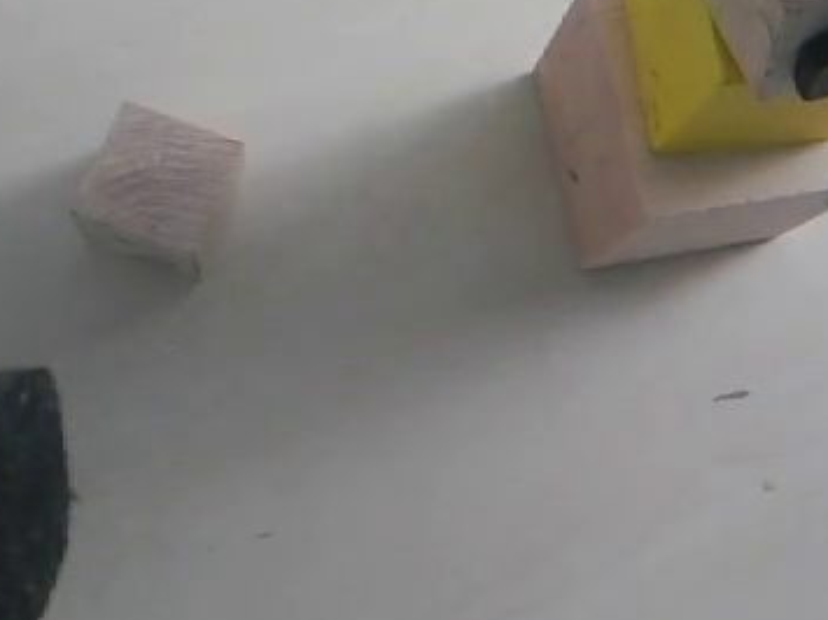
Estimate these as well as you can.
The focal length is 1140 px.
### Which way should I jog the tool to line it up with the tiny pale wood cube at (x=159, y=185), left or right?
left

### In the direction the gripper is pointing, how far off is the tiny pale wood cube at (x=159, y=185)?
8.7 in

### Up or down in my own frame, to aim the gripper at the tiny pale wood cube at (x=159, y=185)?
down

